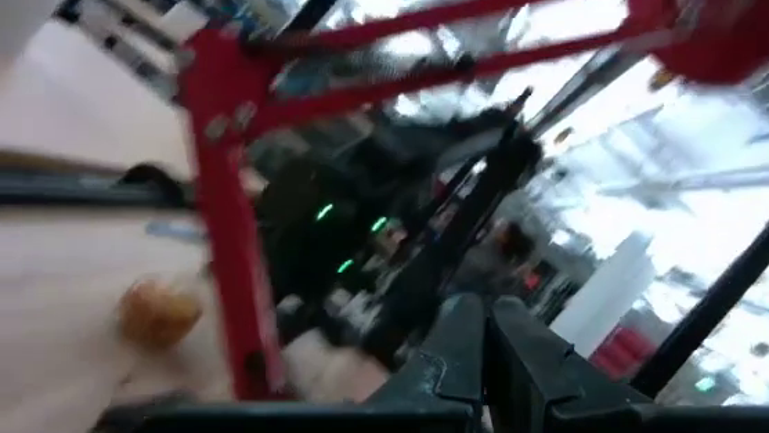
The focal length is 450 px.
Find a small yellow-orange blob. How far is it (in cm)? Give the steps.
Pixel: (155, 313)
Opposite edges: (123, 294), (187, 332)
Size in pixels = sqrt((187 - 123)^2 + (332 - 294)^2) = 74 px
Actual size: about 5.9 cm
Distance from the camera = focal length * actual size / size in pixels = 450 * 5.9 / 74 = 35.9 cm
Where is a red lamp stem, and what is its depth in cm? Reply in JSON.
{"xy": [228, 248], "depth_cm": 21.1}
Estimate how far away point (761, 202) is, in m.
3.795
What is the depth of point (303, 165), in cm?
39.7
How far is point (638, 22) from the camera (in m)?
0.235
